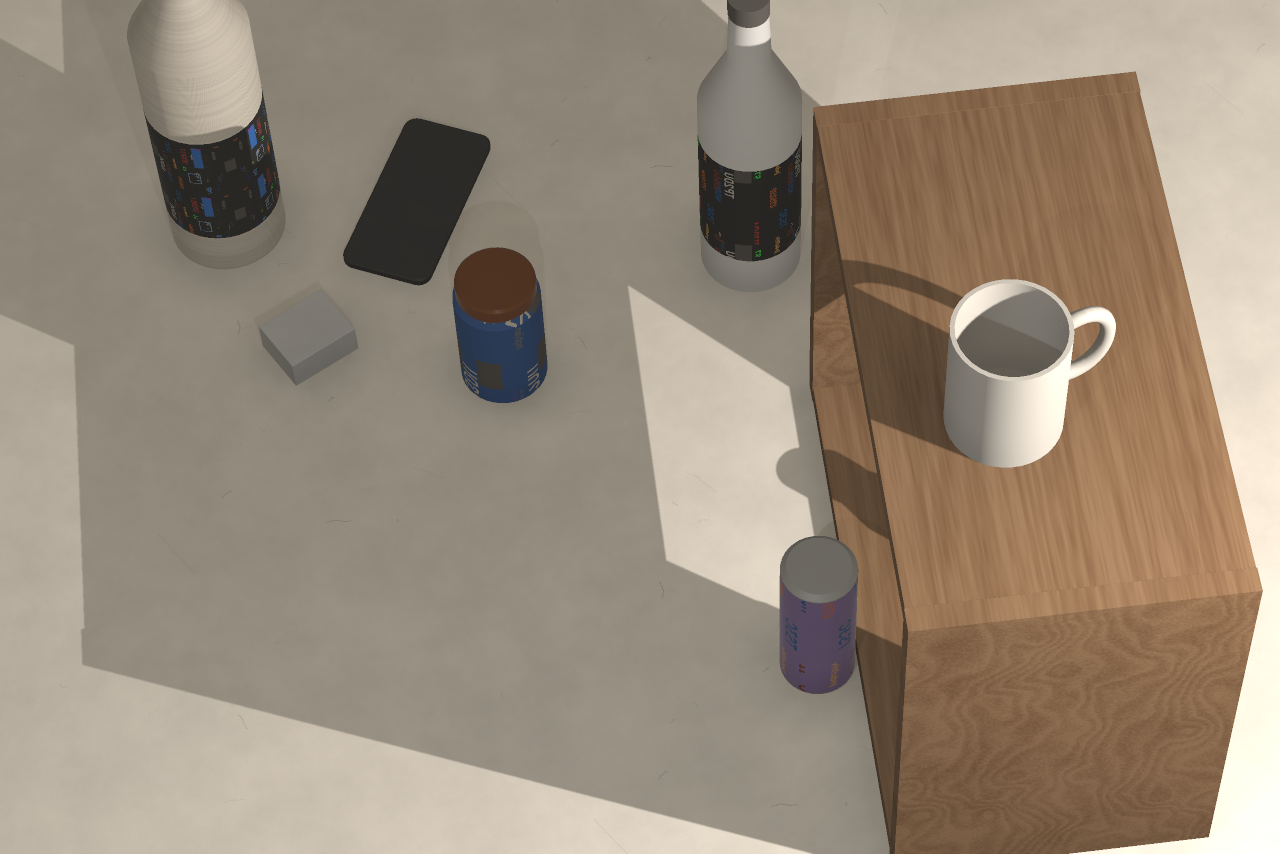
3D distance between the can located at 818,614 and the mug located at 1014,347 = 28 cm
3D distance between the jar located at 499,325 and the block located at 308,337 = 17 cm
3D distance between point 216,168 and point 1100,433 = 74 cm
